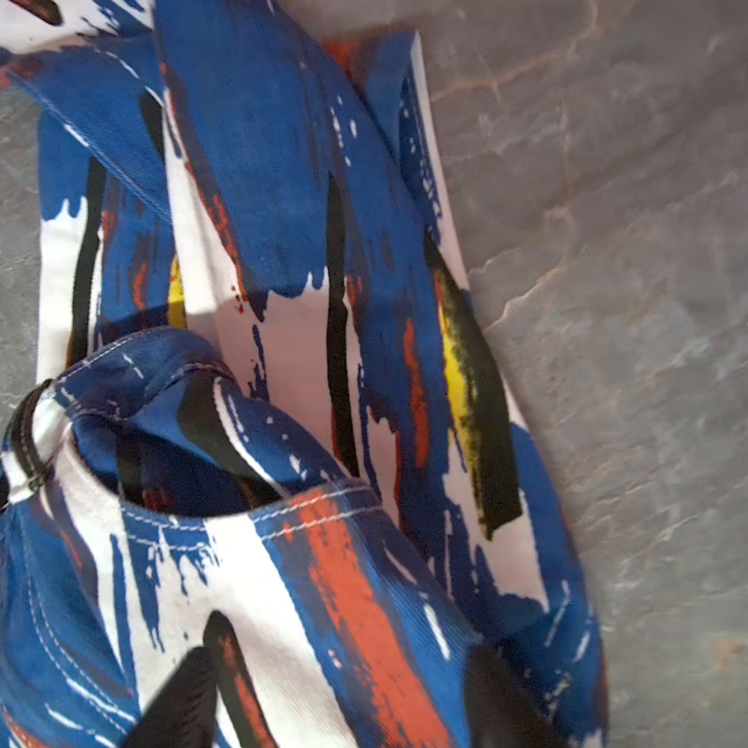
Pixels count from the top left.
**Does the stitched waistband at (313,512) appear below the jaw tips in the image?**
no

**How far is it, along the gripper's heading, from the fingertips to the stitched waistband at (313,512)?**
0.056 meters

